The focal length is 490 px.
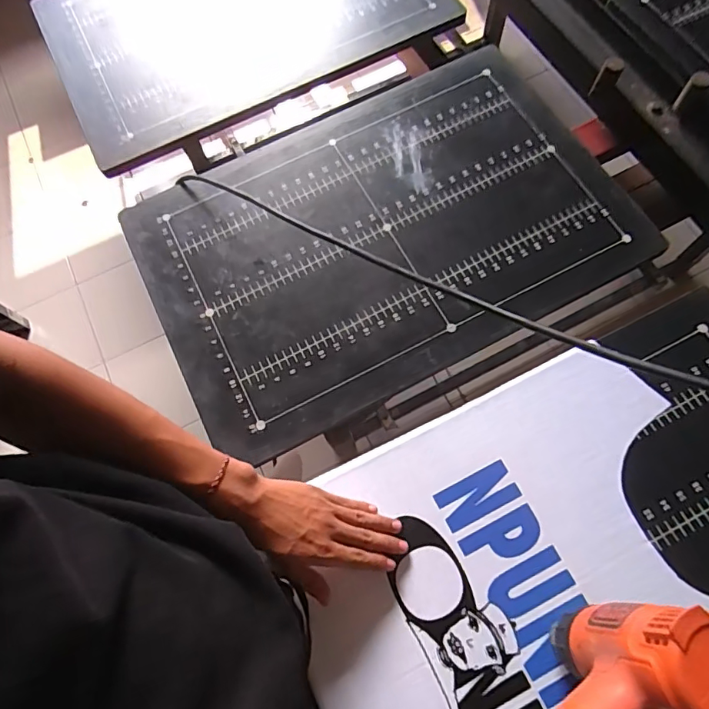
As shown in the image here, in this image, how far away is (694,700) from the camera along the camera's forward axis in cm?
26.2

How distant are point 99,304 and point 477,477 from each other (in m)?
1.726

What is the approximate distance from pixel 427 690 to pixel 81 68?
0.953 m

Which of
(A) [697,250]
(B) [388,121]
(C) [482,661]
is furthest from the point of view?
(A) [697,250]

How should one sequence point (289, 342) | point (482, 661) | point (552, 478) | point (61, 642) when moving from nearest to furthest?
point (61, 642) → point (482, 661) → point (552, 478) → point (289, 342)

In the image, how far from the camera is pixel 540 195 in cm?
63.8

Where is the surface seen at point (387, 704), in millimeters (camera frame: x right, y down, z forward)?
(32, 332, 466)

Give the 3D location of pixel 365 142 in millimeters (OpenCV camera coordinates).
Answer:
(16, -301, 697)

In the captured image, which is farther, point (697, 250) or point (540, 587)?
point (697, 250)

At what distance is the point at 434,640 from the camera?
0.480 m

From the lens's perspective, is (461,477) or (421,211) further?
(421,211)

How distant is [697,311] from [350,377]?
415 mm

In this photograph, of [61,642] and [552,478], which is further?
[552,478]

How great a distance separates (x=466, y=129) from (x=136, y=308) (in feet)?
5.006

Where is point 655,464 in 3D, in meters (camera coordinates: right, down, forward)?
(0.321, 0.117, 0.523)

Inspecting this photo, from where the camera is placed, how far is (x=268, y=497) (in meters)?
0.459

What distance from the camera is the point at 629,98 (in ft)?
2.205

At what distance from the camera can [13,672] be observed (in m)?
0.183

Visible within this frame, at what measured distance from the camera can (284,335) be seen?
59.6cm

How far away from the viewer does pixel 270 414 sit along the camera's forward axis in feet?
1.860

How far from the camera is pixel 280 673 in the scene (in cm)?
33.1

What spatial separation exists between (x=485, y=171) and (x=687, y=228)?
3.692ft

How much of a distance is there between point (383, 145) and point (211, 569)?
22.62 inches
